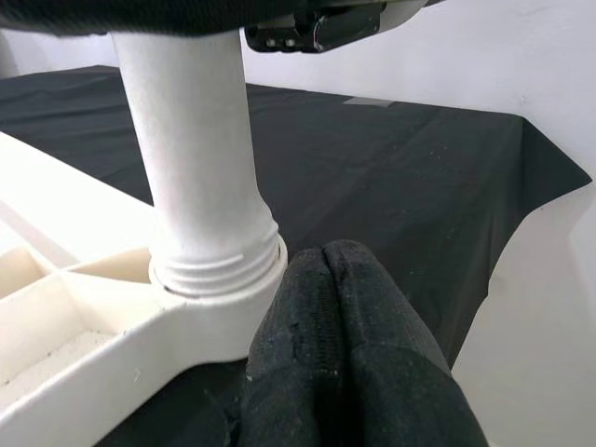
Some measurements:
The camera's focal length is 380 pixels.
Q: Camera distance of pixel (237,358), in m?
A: 0.186 m.
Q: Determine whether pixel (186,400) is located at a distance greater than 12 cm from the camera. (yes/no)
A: Yes.
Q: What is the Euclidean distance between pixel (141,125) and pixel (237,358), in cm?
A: 11.5 cm.
